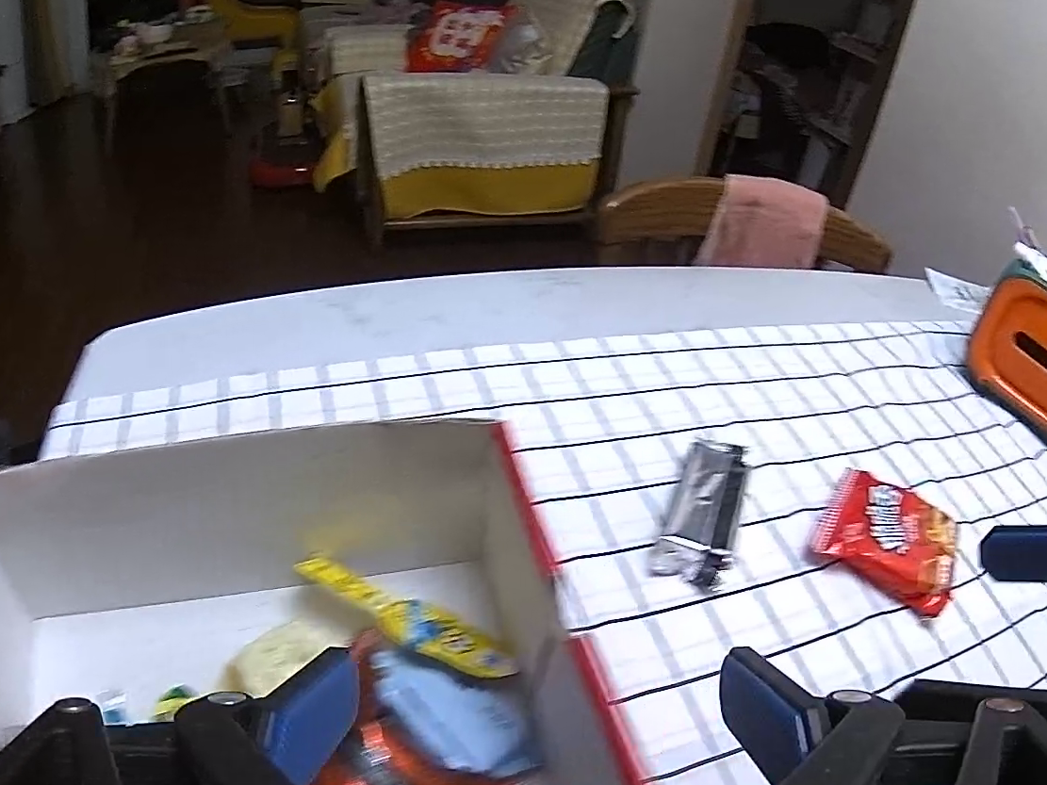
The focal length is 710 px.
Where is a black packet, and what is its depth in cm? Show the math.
Pixel: (704, 514)
Endpoints: (668, 500), (739, 524)
Size in the image = √((739 − 668)² + (524 − 500)²) = 75 px
Actual size ≈ 4.7 cm
Depth = focal length × actual size ÷ size in the image = 710 × 4.7 ÷ 75 = 44.5 cm
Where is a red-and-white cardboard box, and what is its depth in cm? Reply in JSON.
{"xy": [237, 514], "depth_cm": 32.3}
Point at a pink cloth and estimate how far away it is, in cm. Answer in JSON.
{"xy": [746, 221], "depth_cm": 85.4}
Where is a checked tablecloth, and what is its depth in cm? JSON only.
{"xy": [784, 372], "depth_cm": 59.1}
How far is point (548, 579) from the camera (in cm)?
27.5
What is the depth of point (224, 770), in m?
0.08
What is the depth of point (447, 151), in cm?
180.9
